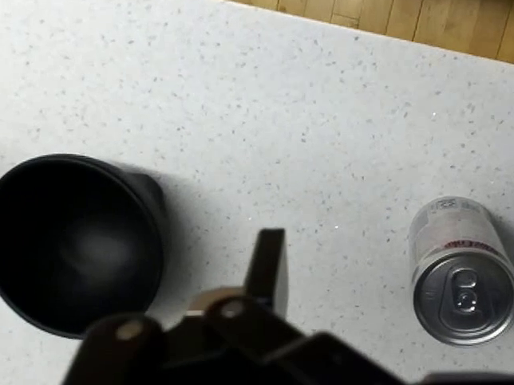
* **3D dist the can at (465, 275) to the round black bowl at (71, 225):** 275 mm
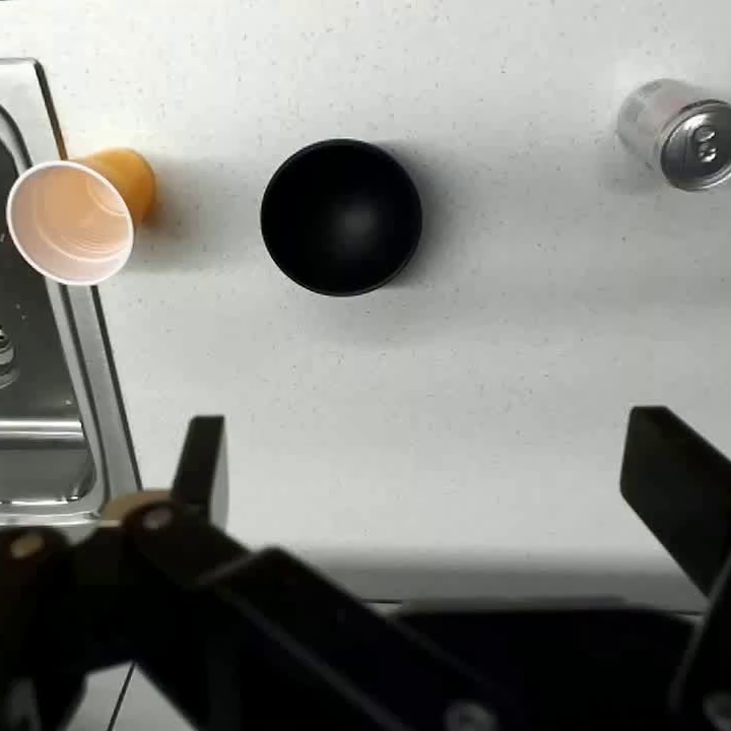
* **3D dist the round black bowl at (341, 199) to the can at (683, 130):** 244 mm
